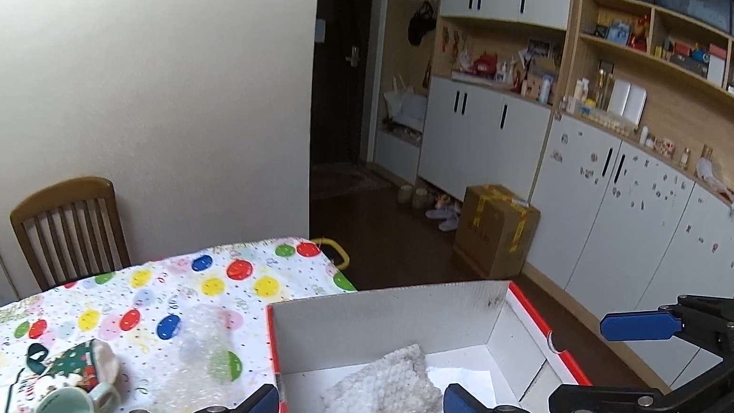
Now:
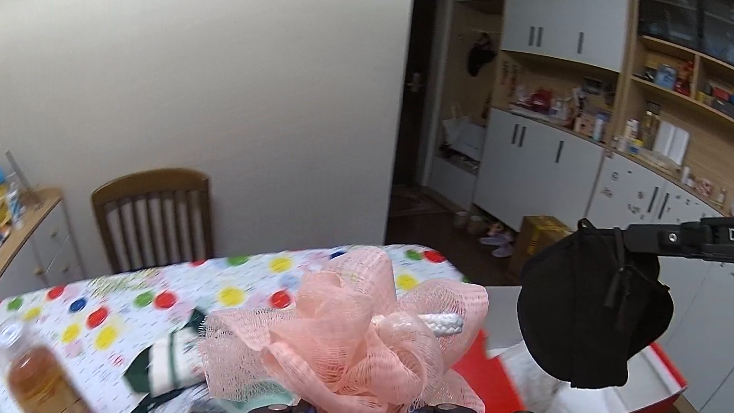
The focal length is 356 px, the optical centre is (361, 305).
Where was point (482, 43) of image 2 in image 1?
[423, 11]
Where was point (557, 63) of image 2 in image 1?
[499, 25]
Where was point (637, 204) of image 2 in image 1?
[590, 167]
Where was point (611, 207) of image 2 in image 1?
[562, 172]
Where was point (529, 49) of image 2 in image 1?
[469, 13]
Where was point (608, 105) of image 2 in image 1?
[556, 66]
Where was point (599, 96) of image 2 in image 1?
[547, 57]
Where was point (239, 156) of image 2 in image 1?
[144, 155]
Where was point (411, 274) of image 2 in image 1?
[274, 275]
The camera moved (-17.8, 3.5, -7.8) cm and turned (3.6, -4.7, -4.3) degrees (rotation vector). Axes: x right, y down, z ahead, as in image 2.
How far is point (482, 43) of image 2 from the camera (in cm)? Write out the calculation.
In image 1: (423, 11)
Lens distortion: too large to triangulate
Estimated depth ≈ 232.0 cm
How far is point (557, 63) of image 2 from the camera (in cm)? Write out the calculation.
In image 1: (499, 25)
Lens distortion: too large to triangulate
Estimated depth ≈ 164.5 cm
